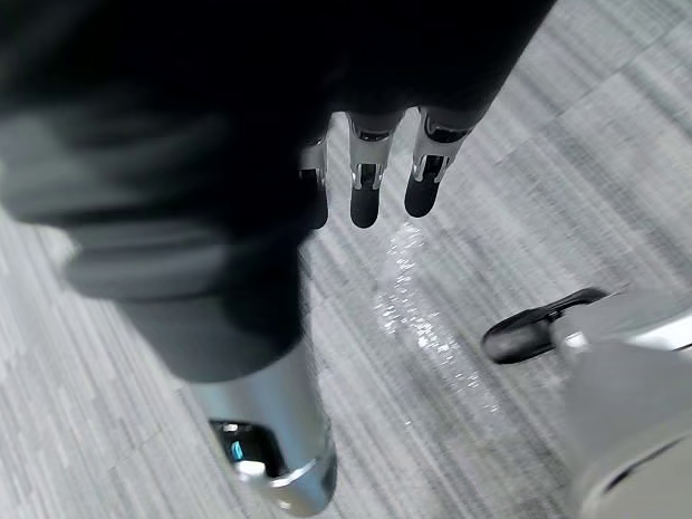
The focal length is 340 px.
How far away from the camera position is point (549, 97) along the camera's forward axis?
590 millimetres

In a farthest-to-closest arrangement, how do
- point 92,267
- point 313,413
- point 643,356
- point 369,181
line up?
point 643,356, point 369,181, point 313,413, point 92,267

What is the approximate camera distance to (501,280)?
567 millimetres

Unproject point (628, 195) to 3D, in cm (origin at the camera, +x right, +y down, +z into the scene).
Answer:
(44.3, -9.9, 53.8)

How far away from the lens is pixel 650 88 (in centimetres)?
55.1

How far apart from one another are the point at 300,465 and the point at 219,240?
70mm

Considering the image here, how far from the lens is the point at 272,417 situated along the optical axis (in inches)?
3.47

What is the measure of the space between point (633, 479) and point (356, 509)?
21.04 inches

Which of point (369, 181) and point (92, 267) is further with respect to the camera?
point (369, 181)

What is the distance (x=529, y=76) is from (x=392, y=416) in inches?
25.22

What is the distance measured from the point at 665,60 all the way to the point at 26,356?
5.255 ft

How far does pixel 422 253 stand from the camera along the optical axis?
60.7 cm

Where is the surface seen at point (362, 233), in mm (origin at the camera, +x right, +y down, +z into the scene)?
(30, -48, 641)

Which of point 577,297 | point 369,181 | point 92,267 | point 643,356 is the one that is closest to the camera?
point 92,267

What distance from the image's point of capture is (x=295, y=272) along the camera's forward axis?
7.5 centimetres

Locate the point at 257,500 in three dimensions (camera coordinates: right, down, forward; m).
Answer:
(-0.169, 0.458, 0.617)

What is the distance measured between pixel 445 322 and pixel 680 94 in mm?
512

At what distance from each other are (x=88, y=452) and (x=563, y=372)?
1066mm

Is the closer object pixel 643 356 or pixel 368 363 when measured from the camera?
pixel 643 356

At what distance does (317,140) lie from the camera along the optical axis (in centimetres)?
7.4

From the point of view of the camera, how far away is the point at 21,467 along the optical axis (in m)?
0.923

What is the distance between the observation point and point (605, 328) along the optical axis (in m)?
0.337

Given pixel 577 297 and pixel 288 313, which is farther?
pixel 577 297
